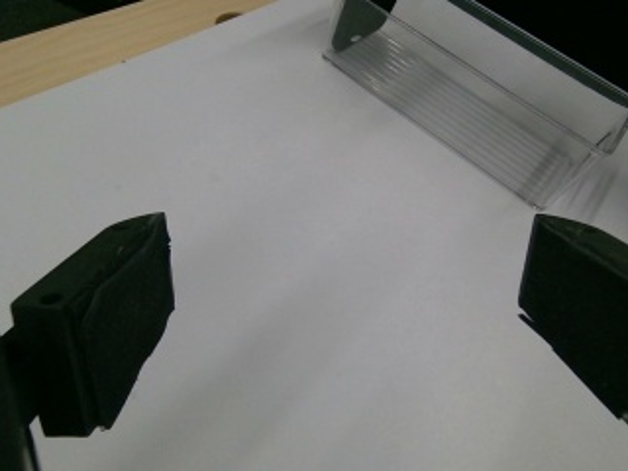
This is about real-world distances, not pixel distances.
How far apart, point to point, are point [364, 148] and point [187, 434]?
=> 9.8 inches
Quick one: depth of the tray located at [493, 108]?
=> 16.3 inches
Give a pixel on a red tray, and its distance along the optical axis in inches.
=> no red tray in this image
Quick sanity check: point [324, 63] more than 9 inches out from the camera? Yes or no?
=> yes
